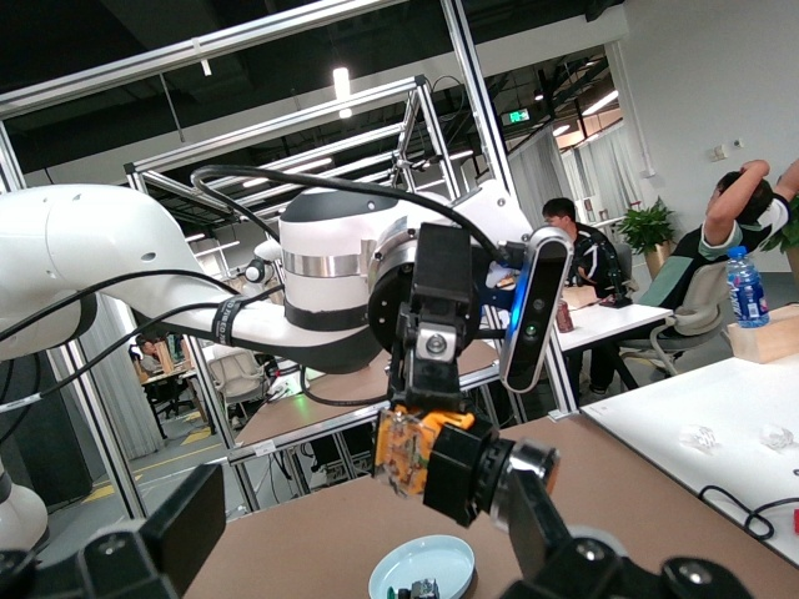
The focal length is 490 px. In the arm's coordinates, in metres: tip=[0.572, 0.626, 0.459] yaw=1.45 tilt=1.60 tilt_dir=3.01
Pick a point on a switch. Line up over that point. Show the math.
Switch: pixel (441, 459)
Where the gripper would land: below the image
Gap right in the image ≈ 0.021 m
Gap up in the image ≈ 0.066 m
Image right, in the arm's axes = (cos(yaw), sin(yaw)) = (cos(1.45), sin(1.45)) = (0.121, 0.993)
Image up, in the arm's axes = (-sin(yaw), cos(yaw)) = (-0.993, 0.121)
Move = gap right * image right + gap up * image up = 0.021 * (0.121, 0.993) + 0.066 * (-0.993, 0.121) = (-0.063, 0.029) m
Goal = tip + move = (0.572, 0.626) + (-0.063, 0.029) = (0.509, 0.655) m
Distance to move = sqrt((-0.063)^2 + 0.029^2) = 0.069 m
Lined up to begin with (within 0.02 m)? 0.069 >= 0.02, so no
